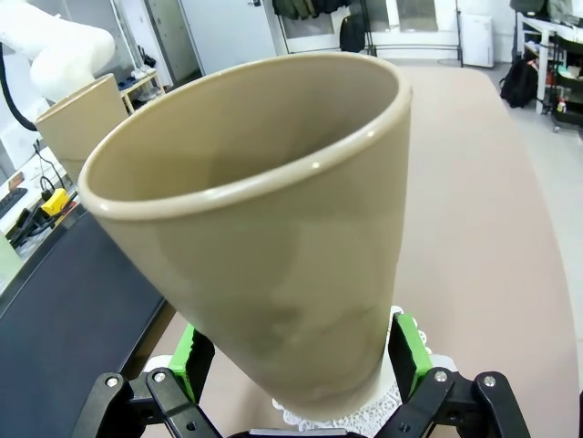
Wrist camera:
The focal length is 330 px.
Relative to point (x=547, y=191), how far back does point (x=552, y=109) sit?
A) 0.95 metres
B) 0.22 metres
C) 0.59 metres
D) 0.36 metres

D)

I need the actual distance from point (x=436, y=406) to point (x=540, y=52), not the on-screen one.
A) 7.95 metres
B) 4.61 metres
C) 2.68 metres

C)

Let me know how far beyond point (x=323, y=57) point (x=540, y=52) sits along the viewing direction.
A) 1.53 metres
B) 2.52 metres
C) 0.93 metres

A)

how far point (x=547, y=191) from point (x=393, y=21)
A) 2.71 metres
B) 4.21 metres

A)

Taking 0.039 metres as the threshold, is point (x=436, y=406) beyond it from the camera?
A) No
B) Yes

B)

